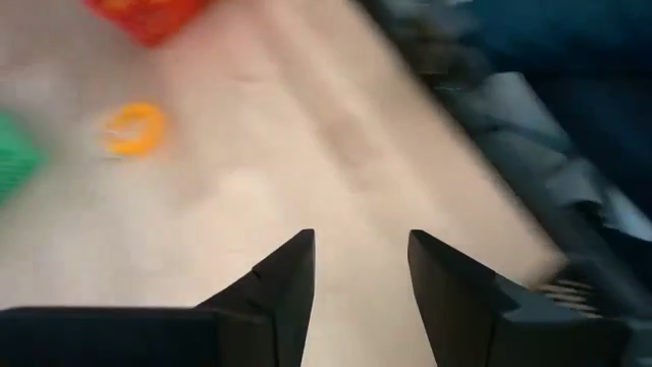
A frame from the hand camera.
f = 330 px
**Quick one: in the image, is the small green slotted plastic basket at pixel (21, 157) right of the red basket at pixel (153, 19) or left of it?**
left

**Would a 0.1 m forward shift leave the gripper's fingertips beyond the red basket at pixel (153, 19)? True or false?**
false

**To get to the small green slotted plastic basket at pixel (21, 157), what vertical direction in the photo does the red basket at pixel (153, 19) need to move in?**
down

